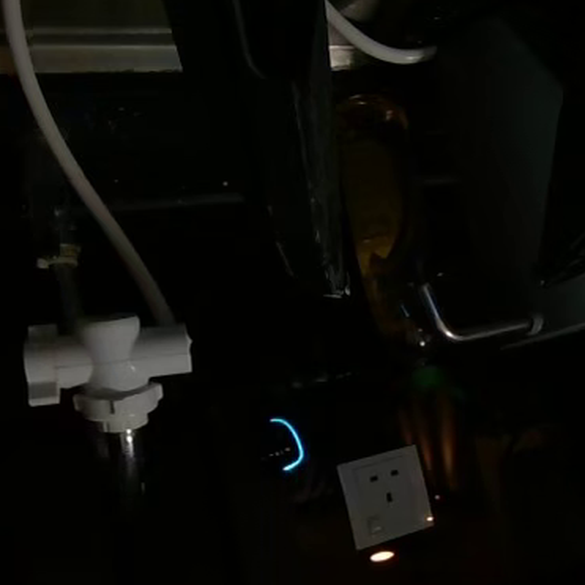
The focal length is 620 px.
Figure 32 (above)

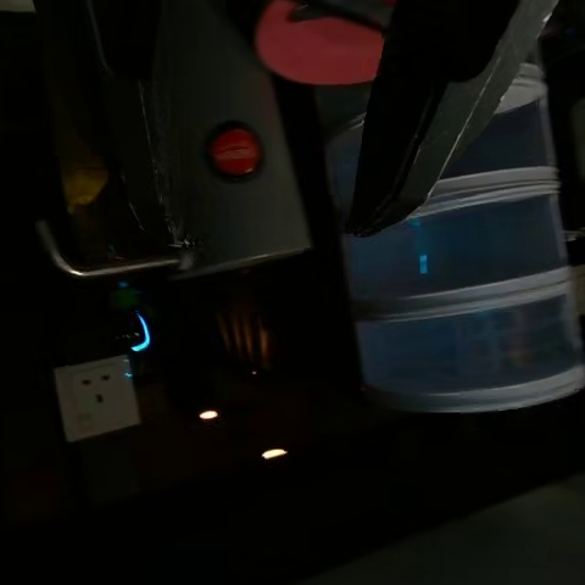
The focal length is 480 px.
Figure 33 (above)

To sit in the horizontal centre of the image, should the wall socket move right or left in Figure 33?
right

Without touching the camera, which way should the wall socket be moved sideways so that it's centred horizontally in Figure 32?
left

